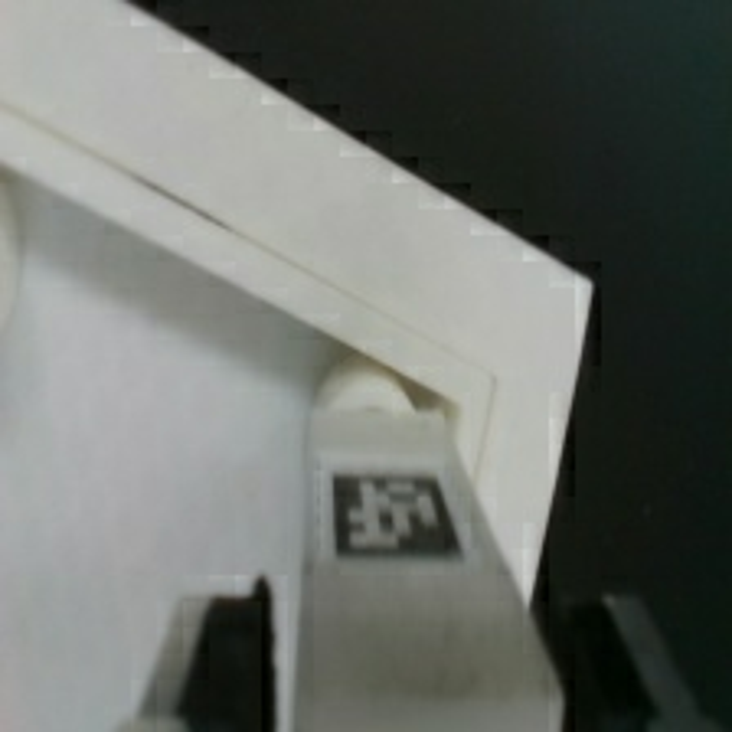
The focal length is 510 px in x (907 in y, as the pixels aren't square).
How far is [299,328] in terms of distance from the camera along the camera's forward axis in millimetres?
152

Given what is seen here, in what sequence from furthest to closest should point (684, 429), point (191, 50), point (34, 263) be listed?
1. point (684, 429)
2. point (34, 263)
3. point (191, 50)

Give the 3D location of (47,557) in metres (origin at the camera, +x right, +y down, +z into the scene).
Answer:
(-0.094, 0.032, 0.150)

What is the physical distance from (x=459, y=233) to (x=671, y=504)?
101 millimetres

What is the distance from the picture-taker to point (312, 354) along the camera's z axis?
15.3cm

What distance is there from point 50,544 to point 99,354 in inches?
1.37

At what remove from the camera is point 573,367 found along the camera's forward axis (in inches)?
5.20

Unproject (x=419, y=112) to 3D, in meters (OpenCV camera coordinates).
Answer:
(0.014, -0.041, 0.151)

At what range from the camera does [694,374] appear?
0.169 metres

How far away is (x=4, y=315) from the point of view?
142 millimetres

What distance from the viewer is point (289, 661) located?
0.524ft

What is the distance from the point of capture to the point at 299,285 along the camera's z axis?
12.4cm

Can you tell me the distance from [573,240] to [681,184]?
36 mm

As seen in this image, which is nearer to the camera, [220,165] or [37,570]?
[220,165]

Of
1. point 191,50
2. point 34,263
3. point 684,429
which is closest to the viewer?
point 191,50

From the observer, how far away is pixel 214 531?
155 mm

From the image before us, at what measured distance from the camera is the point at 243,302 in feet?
0.490

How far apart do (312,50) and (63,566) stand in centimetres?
11.1

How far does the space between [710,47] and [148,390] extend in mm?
179

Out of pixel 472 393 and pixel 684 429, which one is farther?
pixel 684 429

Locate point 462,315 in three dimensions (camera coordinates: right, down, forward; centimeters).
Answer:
(2.3, -0.6, 12.8)

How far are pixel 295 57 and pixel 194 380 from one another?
60mm

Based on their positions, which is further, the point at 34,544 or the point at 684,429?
the point at 684,429
